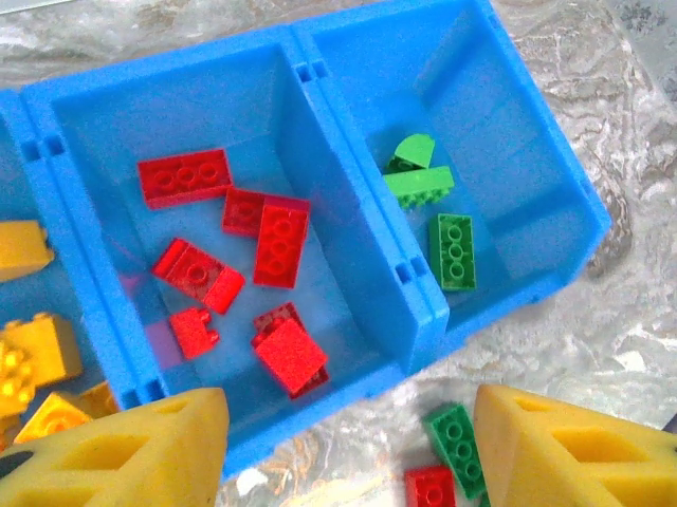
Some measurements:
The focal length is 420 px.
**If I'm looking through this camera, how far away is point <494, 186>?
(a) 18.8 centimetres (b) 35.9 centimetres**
(b)

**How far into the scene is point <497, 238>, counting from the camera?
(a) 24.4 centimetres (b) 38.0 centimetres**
(b)

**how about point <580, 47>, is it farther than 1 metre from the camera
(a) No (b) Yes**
(a)

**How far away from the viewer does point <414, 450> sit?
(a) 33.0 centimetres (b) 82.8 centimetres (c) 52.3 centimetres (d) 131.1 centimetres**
(a)

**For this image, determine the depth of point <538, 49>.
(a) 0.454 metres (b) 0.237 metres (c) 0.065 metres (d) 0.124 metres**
(a)

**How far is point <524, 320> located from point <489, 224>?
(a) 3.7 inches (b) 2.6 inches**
(a)

